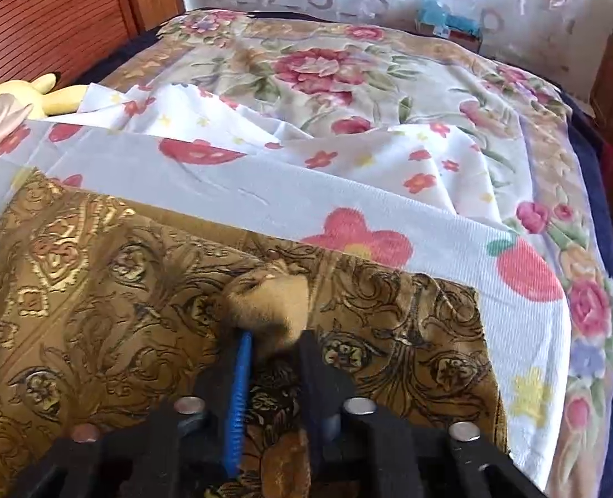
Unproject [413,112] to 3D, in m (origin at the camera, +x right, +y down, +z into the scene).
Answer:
(0.226, -0.281, 0.653)

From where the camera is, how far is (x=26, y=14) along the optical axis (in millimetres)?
540

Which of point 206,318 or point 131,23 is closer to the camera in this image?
point 206,318

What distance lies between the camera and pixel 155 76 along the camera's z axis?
751 mm

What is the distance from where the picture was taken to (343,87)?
712 mm

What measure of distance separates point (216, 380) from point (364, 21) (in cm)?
195.0

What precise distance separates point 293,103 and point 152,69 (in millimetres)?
439

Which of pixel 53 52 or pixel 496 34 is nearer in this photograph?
pixel 53 52

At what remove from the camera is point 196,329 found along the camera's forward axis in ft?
0.391

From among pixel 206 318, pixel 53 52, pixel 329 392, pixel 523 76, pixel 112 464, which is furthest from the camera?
pixel 523 76

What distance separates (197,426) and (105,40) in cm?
126.6

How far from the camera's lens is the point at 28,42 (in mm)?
596

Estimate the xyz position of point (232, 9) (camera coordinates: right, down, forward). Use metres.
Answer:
(-0.407, -1.451, 1.680)

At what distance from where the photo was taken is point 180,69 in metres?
0.783

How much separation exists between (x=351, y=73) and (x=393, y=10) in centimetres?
111.3

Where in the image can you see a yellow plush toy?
(42, 96)

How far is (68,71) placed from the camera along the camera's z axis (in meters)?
0.774

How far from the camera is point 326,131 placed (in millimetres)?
596
